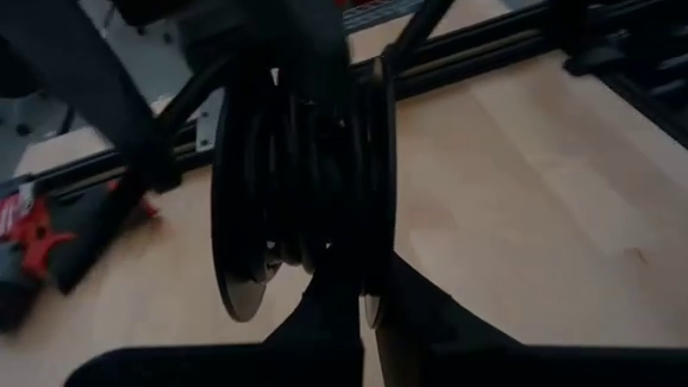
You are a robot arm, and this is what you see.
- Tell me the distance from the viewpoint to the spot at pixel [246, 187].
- Its depth is about 97mm.
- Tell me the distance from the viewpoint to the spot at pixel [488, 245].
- Its depth is about 311mm.
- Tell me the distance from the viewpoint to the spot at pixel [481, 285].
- Its depth is about 293mm.
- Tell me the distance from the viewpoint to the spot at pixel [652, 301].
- Its depth is about 259mm.
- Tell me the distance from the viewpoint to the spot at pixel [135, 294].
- Its depth is about 360mm.
